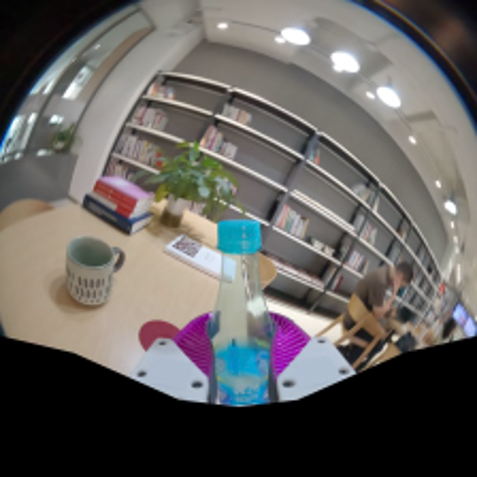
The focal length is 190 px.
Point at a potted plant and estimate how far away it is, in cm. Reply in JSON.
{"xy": [186, 177], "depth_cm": 61.5}
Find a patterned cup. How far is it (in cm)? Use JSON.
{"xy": [84, 267], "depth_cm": 19.2}
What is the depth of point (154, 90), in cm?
158.5
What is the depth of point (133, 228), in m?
0.520
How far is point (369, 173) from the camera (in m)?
1.818
